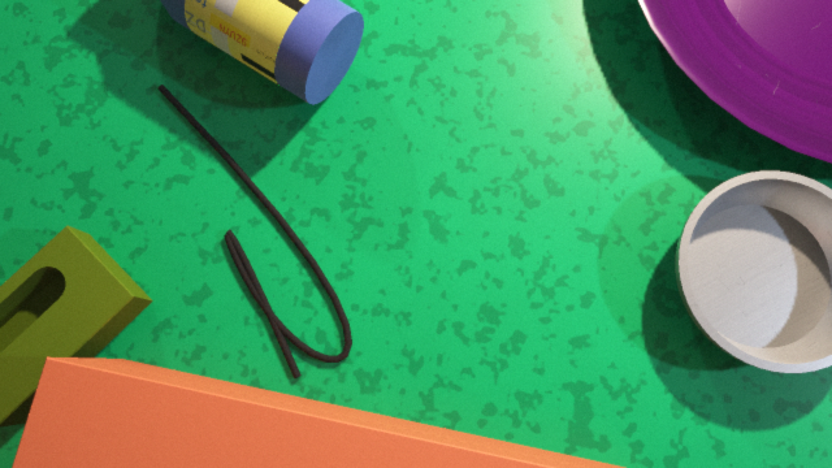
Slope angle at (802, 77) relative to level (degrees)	19°
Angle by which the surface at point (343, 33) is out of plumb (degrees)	0°
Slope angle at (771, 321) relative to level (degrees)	0°
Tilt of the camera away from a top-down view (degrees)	11°
